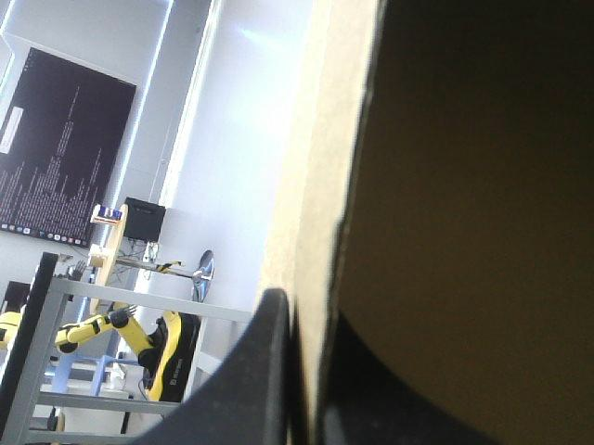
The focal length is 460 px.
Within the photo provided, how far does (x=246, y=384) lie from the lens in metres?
0.074

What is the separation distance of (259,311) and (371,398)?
0.124 ft

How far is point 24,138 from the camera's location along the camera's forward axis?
388.8 cm

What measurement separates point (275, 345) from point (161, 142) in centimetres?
439.3

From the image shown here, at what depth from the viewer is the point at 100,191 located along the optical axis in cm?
405.1

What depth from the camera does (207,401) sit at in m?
0.069

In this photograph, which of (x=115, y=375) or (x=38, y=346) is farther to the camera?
(x=115, y=375)

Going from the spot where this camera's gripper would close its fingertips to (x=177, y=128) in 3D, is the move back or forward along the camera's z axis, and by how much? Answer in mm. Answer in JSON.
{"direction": "forward", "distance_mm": 4222}

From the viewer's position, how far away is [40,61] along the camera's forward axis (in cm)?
399.1

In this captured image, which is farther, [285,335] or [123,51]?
[123,51]

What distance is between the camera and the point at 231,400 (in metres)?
0.069

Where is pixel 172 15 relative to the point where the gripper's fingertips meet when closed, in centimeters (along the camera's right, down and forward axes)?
(-116.1, -180.3, 431.1)

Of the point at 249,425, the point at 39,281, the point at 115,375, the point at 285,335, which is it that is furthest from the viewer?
the point at 115,375

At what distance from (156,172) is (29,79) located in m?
1.289

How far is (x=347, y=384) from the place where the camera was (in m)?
0.073

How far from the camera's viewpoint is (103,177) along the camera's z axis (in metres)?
4.071

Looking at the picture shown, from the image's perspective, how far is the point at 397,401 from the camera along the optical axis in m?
0.068

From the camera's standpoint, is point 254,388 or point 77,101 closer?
point 254,388

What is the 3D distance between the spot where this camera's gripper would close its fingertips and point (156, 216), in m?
4.004

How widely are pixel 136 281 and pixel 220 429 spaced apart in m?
4.097

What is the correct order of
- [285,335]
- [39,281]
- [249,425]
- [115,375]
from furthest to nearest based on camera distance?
[115,375] > [39,281] > [285,335] > [249,425]

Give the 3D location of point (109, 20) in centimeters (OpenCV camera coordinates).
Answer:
(-167.9, -163.5, 422.6)

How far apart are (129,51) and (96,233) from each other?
169.1 cm

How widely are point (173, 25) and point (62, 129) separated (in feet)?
4.657

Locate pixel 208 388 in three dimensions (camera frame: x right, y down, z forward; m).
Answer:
(-0.013, 0.030, 0.073)

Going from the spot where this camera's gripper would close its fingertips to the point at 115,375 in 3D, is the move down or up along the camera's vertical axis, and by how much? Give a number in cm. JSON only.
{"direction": "down", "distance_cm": 132.4}

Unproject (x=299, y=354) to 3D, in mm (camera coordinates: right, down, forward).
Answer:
(1, 30, 89)
